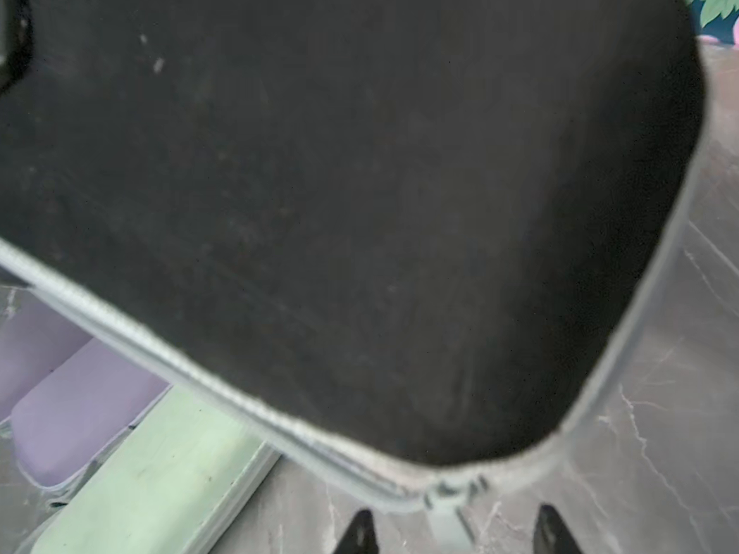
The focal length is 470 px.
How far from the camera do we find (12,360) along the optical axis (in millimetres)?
390

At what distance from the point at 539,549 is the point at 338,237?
0.063 m

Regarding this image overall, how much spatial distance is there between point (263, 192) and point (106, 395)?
0.936ft

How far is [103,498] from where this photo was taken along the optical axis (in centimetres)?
29.6

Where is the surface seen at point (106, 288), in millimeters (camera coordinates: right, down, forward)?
(-64, 3, 130)

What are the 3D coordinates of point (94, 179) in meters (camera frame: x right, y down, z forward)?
(-0.071, -0.024, 0.138)

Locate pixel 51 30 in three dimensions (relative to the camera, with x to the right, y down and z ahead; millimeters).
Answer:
(-93, -69, 156)

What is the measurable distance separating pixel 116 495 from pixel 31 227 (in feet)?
0.672

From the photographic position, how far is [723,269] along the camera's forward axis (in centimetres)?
27.5

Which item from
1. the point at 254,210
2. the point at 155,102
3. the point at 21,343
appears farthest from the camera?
the point at 21,343

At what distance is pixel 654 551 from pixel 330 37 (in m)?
0.256

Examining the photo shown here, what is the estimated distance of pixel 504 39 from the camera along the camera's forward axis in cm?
9.6

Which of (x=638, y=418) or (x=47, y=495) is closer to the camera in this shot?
(x=638, y=418)

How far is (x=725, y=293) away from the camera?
10.52 inches

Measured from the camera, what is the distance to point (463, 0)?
107 millimetres

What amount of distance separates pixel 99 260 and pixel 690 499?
27.2 centimetres

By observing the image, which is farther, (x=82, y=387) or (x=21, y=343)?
(x=21, y=343)

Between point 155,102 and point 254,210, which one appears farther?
point 155,102

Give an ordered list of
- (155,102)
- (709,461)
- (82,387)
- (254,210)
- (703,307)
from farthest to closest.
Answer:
(82,387) → (703,307) → (709,461) → (155,102) → (254,210)

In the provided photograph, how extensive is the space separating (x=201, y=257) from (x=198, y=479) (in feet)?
0.672

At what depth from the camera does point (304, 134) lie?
0.109 meters

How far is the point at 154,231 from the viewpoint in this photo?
0.127 m

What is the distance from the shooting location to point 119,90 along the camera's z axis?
14.2cm
